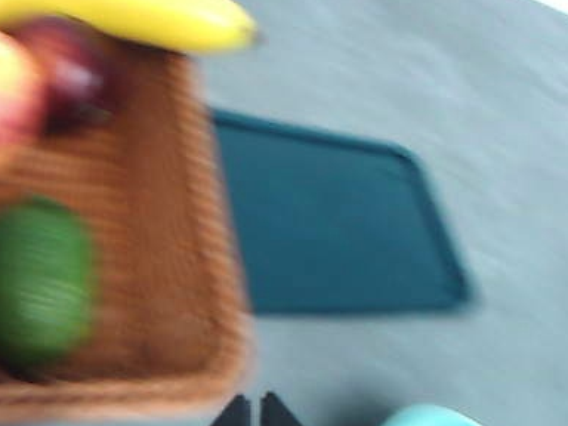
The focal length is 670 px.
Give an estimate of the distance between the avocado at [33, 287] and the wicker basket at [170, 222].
92 mm
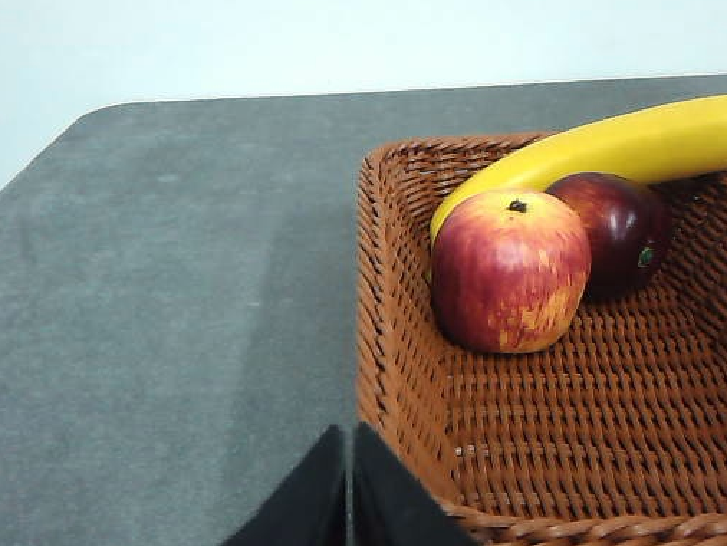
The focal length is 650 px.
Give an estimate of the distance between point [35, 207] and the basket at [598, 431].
428 mm
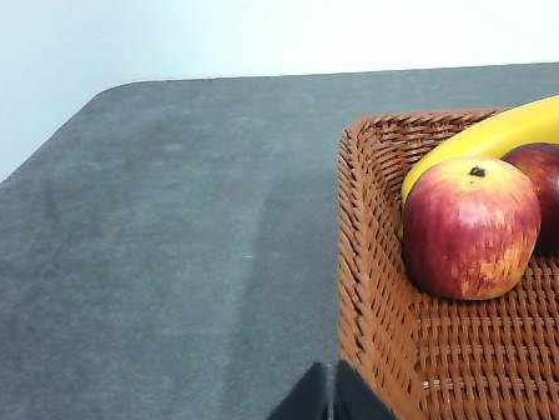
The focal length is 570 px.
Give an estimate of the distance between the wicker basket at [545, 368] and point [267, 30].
533 mm
